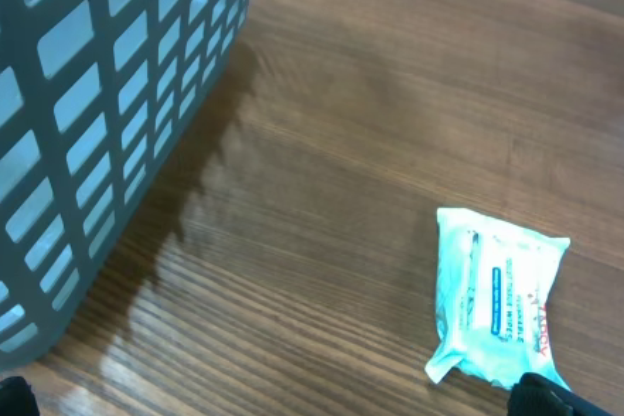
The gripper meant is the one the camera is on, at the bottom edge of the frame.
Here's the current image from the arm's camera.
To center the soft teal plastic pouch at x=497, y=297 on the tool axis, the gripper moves 125 millimetres right and 71 millimetres down.
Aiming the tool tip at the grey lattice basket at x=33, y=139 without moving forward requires 75 millimetres left and 37 millimetres up.
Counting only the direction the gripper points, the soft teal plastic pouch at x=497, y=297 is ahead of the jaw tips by 146 millimetres.
